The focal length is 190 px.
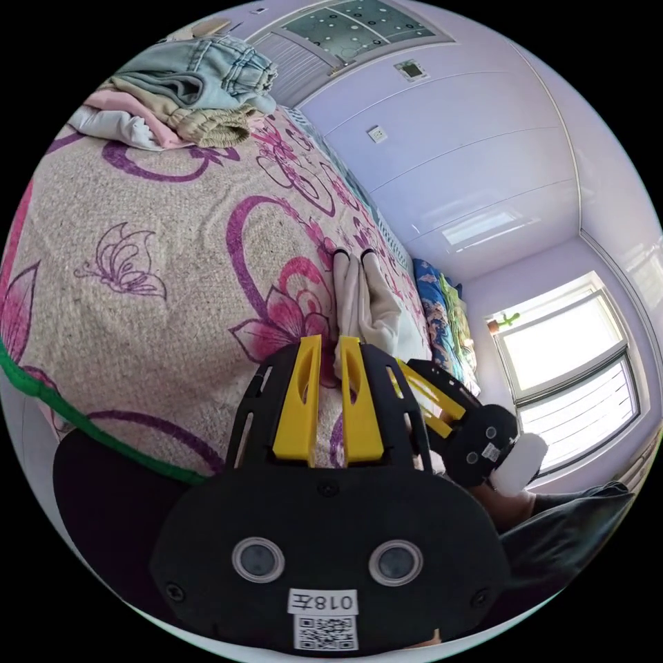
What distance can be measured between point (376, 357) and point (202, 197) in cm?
22.7

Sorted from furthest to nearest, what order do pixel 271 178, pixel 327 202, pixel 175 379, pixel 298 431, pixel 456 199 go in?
pixel 456 199 > pixel 327 202 > pixel 271 178 > pixel 175 379 > pixel 298 431

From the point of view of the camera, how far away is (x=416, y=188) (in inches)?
47.01

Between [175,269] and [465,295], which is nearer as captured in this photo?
[175,269]

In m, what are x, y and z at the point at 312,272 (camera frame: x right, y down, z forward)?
(-0.030, -0.092, 0.267)

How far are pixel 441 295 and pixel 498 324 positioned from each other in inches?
32.69

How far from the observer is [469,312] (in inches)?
65.91

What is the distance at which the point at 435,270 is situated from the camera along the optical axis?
1.54m

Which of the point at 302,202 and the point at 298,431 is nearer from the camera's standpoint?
the point at 298,431

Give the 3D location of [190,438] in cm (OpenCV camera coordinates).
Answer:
(-10.1, 7.1, 10.4)

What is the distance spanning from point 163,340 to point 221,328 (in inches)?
1.89

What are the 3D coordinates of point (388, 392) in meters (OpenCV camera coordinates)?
(0.025, 0.025, 0.083)

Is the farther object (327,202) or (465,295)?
(465,295)

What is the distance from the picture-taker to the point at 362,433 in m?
0.07

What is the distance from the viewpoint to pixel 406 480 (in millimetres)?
47

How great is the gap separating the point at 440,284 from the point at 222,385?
1.69 m

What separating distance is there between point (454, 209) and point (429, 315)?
1047mm

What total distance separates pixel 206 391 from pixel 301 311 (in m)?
0.14

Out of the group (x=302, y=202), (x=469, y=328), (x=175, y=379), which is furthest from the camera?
(x=469, y=328)

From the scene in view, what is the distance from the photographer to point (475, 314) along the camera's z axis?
5.321 ft

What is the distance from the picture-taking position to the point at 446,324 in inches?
44.51

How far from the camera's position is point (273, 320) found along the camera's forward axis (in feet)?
0.63

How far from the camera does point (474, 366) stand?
1.24 m
